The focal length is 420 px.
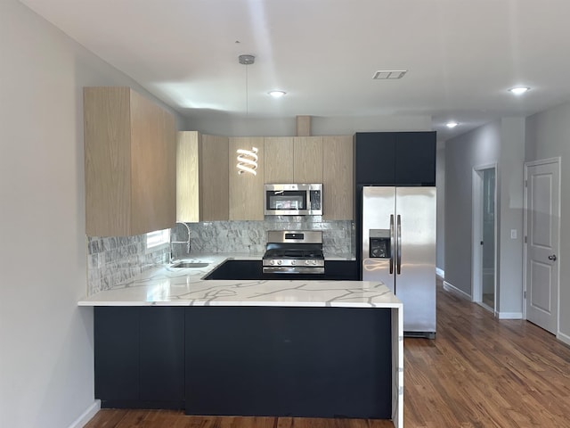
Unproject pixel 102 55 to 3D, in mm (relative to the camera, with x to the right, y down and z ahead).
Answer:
(-1317, -1143, 3059)

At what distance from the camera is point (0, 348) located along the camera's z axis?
82.3 inches

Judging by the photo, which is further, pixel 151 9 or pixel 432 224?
pixel 432 224

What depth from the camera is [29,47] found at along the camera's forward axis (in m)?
2.31

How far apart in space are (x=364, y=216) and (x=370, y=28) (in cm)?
244

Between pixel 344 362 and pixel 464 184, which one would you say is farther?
pixel 464 184

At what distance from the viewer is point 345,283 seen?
335cm

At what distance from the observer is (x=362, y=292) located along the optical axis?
3.01 meters

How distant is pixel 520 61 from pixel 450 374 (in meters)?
2.63

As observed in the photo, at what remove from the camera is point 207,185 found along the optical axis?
4875 millimetres

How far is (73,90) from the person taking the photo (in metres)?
2.75

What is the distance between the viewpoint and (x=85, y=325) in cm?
293

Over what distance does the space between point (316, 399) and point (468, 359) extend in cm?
190

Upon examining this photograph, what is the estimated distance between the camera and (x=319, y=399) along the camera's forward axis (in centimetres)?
295

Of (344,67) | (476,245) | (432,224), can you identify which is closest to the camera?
(344,67)

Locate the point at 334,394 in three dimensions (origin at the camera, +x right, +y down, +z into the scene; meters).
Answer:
(0.34, 1.25, 2.94)

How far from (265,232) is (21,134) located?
3.49m

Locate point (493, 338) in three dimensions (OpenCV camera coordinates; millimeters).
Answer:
(2307, 1372, 4672)

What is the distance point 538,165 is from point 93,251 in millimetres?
4922

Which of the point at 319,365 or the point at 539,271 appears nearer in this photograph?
the point at 319,365

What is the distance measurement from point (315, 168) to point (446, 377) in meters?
2.63

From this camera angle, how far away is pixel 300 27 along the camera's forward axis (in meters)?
2.53

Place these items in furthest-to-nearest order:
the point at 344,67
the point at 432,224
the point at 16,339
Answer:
the point at 432,224
the point at 344,67
the point at 16,339
